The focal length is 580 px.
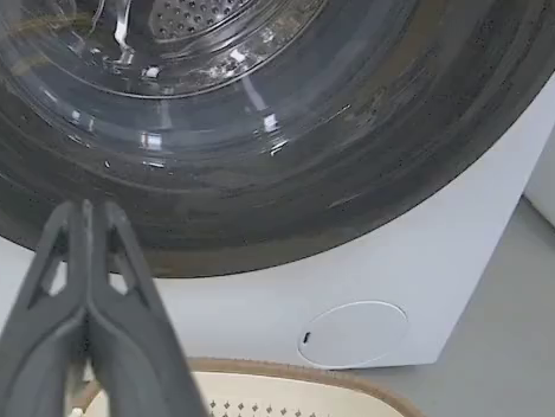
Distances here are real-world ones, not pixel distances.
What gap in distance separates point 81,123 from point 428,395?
1.681 ft

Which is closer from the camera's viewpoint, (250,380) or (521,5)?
(521,5)

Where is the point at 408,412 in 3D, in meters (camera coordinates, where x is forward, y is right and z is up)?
(0.525, 0.100, -0.166)

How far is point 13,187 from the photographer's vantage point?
40.4 centimetres

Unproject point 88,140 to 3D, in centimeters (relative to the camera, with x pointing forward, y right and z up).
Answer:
(44.3, -14.9, 5.4)

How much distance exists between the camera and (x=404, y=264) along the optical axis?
2.000 feet

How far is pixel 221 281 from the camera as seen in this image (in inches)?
22.29

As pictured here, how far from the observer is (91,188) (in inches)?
16.94

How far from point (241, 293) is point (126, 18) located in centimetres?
28.8

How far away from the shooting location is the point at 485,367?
78.3cm

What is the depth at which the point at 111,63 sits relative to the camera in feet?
1.45

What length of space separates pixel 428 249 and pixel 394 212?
124 mm

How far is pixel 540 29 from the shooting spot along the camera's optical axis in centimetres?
42.3

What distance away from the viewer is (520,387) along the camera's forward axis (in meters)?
0.77

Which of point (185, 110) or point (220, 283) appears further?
point (220, 283)

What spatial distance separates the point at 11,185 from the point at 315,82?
25.2 cm

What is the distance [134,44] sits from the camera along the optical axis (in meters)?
0.44

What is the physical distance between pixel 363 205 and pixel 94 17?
0.26 meters

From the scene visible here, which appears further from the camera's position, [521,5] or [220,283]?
[220,283]

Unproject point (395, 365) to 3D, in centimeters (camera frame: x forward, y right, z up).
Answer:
(72.3, 12.5, -17.6)

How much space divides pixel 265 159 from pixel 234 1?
123 mm
